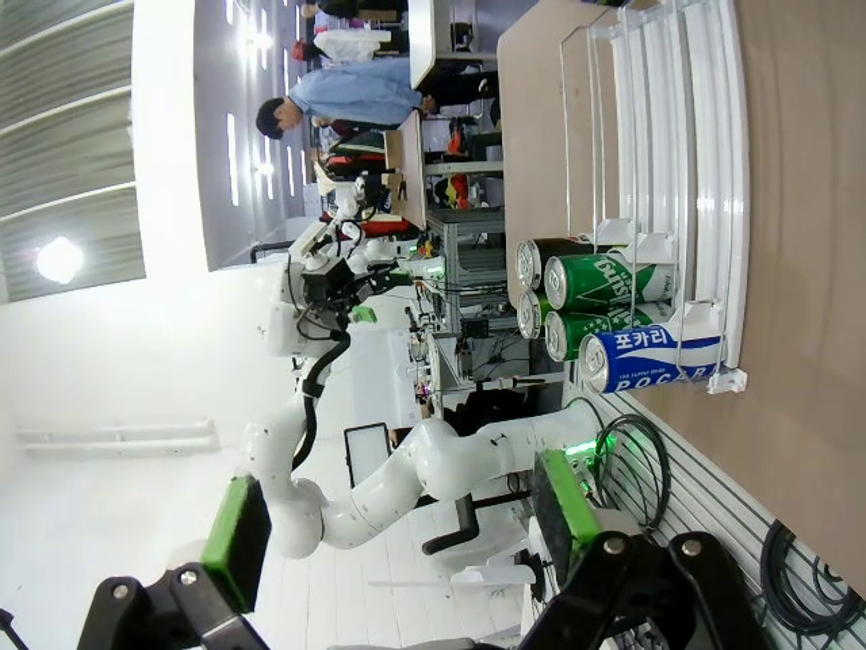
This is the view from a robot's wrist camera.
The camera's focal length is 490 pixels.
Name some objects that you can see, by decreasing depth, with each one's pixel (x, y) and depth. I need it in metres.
green can: [533, 308], 0.530 m
black and green can: [532, 257], 0.510 m
green can: [564, 332], 0.460 m
white wire rack: [670, 168], 0.452 m
green can: [593, 282], 0.446 m
blue and white can: [651, 355], 0.385 m

